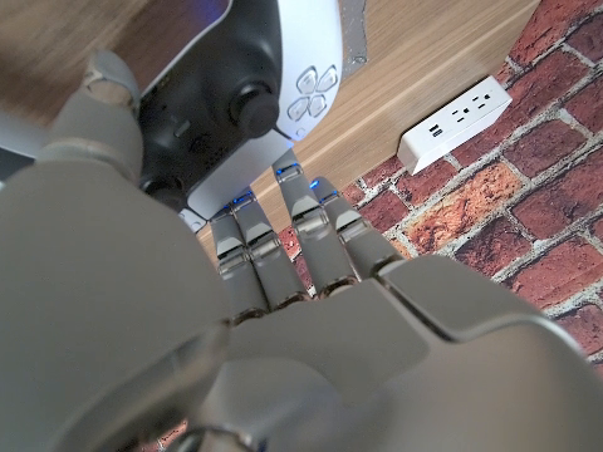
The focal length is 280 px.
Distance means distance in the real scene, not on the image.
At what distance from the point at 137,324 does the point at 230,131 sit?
0.083 metres

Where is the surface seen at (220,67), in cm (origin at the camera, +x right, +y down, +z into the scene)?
(-2.8, -5.0, 9.4)

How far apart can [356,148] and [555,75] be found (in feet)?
1.048

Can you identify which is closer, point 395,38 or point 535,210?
point 395,38

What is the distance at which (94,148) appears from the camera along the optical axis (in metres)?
0.064

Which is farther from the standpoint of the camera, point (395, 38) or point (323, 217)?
point (395, 38)

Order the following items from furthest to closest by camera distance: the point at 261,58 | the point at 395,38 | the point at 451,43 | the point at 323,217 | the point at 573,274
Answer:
the point at 573,274
the point at 451,43
the point at 395,38
the point at 323,217
the point at 261,58

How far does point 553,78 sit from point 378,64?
0.355 metres

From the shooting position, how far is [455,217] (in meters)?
0.467

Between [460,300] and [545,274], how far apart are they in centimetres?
47.1

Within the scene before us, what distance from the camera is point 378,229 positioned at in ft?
1.626

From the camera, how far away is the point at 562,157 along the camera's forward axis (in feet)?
1.424

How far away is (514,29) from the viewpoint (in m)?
0.349

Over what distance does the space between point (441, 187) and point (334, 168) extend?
0.636 ft

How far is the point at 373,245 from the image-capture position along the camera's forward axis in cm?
10.2

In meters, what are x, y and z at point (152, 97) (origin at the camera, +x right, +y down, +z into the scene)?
(-0.053, -0.042, 0.096)

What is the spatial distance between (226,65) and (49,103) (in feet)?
0.397

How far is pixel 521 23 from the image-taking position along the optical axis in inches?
13.58

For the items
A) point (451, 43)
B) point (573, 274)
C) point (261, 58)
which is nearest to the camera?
point (261, 58)

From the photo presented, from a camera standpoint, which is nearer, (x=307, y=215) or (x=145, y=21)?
(x=307, y=215)

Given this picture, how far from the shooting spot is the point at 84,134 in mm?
65

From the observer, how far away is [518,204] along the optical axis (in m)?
0.444

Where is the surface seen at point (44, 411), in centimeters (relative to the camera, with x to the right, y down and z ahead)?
(-3.4, 2.3, 3.4)
